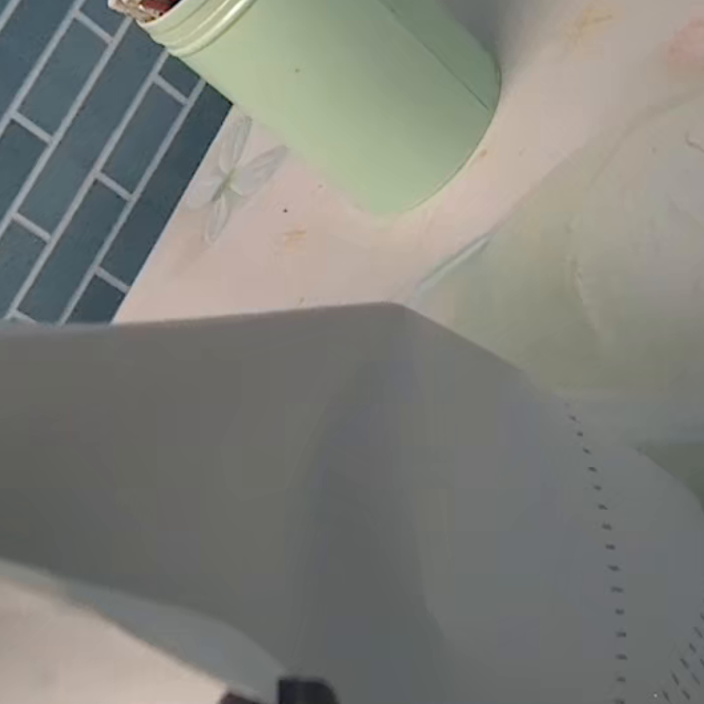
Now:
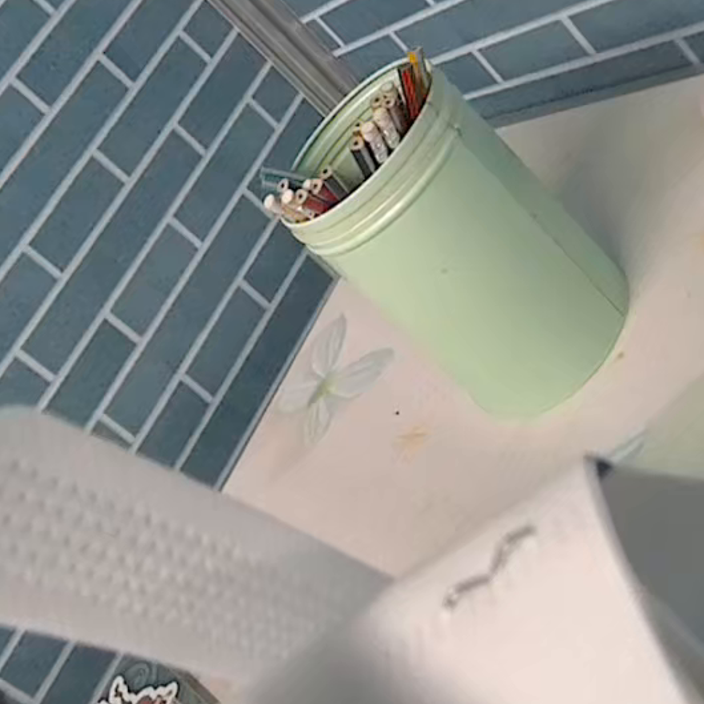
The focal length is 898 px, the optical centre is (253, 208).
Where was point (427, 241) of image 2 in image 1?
[278, 38]
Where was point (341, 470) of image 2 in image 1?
[231, 263]
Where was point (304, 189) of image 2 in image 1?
out of view
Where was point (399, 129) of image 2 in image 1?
out of view
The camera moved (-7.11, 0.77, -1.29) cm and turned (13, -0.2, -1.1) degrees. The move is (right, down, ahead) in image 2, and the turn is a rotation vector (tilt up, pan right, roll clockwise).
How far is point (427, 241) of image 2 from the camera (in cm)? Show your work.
Same point in image 1: (278, 38)
Lens distortion: small, but non-square pixels can throw off triangulation
Estimated depth ≈ 43.1 cm
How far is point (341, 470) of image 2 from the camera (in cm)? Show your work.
Same point in image 1: (231, 263)
Lens distortion: small, but non-square pixels can throw off triangulation
Estimated depth ≈ 58.0 cm
